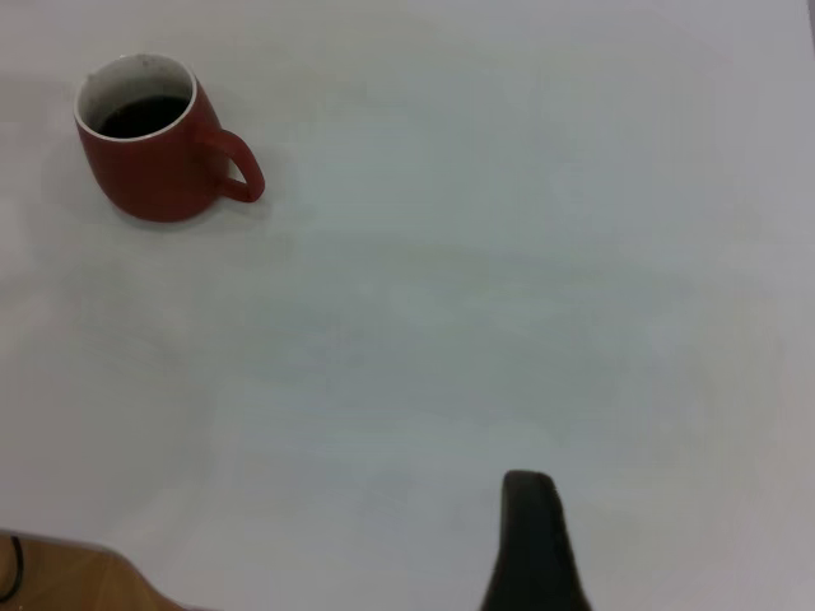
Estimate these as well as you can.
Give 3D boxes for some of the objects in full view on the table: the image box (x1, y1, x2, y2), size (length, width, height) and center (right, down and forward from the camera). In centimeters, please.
1. red mug: [74, 53, 265, 223], [10.8, 9.6, 8.3], [-16.6, -11.8, 55.0] cm

